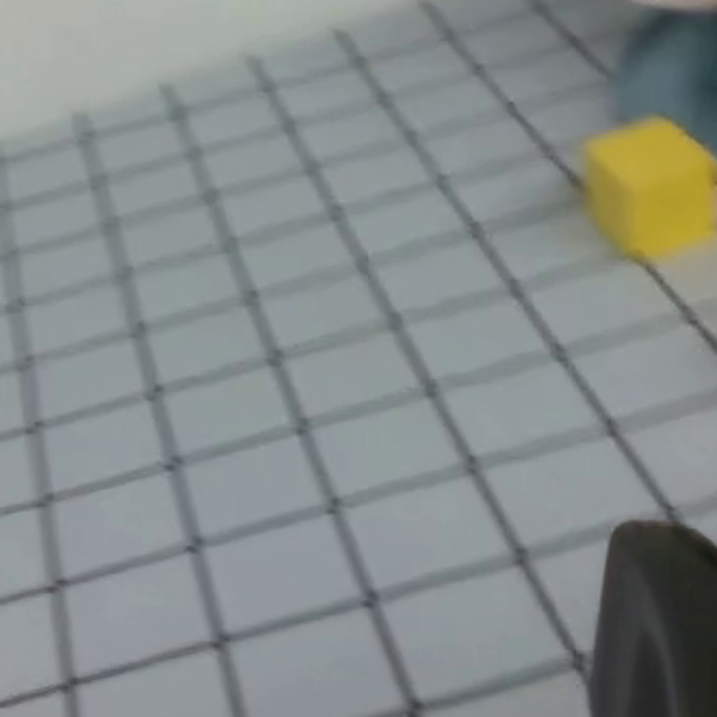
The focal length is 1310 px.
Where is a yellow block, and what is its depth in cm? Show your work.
Position in the image: (650, 176)
Edge pixels: (632, 126), (676, 251)
Size in the image = √((676 - 632)² + (251 - 126)²) = 133 px
Physical size ≈ 5.1 cm
Distance = focal length · physical size / size in the image = 1310 · 5.1 / 133 = 50.2 cm
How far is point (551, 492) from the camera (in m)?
0.43
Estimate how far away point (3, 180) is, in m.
0.66
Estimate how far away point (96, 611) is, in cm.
42.8
